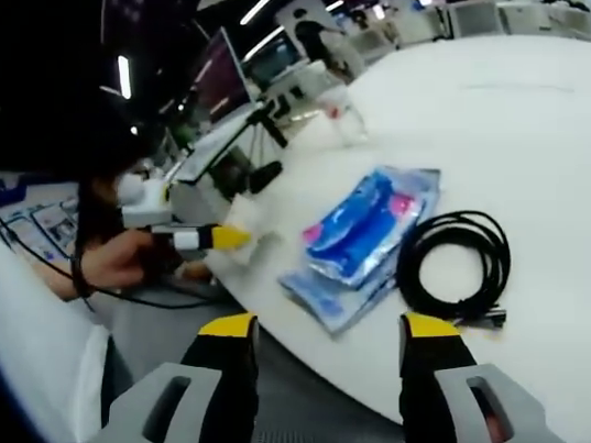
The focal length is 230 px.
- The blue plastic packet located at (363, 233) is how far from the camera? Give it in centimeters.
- 24.4 cm
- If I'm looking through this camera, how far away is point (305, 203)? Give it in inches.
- 15.3 in
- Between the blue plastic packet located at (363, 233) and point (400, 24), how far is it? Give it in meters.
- 5.131 m
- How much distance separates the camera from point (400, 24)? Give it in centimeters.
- 300.3 cm
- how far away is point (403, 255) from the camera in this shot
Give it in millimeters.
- 205 mm
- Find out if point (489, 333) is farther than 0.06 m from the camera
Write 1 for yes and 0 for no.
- 1
